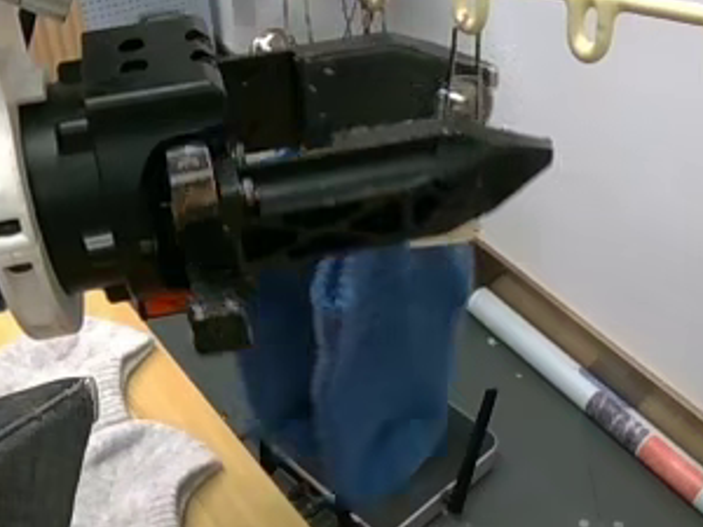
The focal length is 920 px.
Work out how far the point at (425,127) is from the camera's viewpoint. 20.3 centimetres.
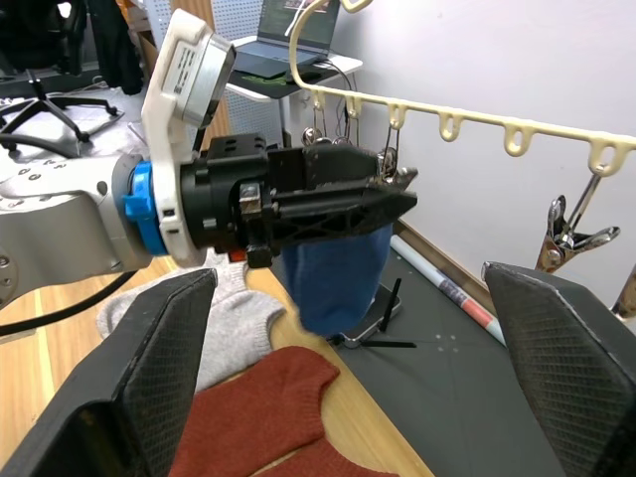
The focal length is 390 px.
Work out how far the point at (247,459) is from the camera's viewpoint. 31.2 centimetres.
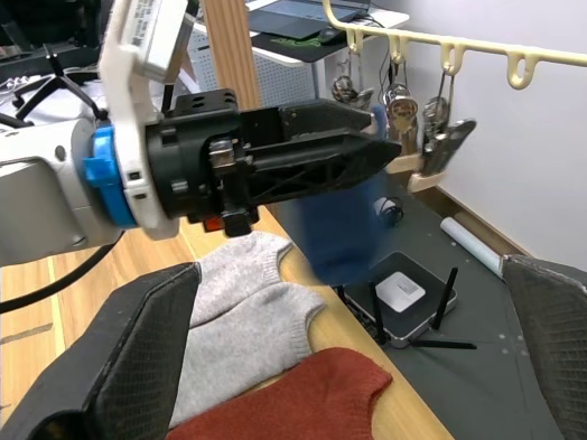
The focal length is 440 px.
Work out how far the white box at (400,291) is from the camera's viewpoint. 111.8 centimetres.
